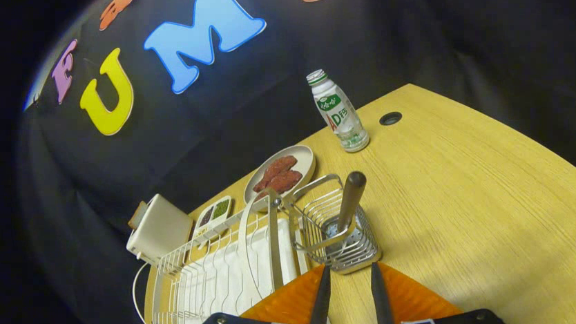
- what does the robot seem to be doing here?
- maybe handling things around a dish rack
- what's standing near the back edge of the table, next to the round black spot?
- it's a white and green bottle.
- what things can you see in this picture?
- there's a bottle, a plate with reddish-brown food, a wire basket with a dark-handled item in it, a white wire rack, a small dish with something green, a white box-like thing, a wooden table, colorful letters on a black cloth, and orange gripper fingers.
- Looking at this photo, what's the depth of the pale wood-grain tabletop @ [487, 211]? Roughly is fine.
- Around 168 mm.
